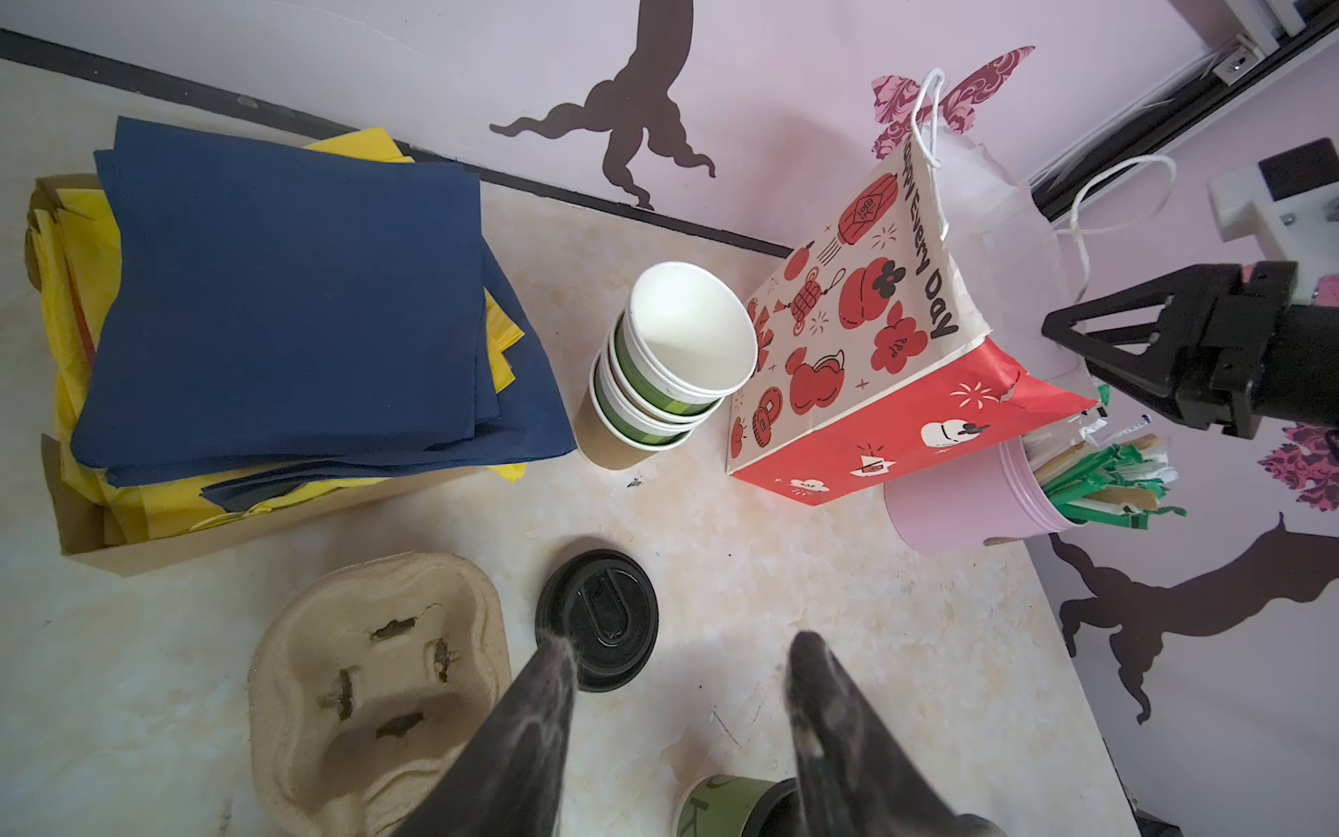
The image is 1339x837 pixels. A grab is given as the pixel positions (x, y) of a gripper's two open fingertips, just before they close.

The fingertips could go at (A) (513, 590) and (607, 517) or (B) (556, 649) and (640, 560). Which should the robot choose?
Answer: B

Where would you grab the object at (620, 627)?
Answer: [[557, 659], [641, 561]]

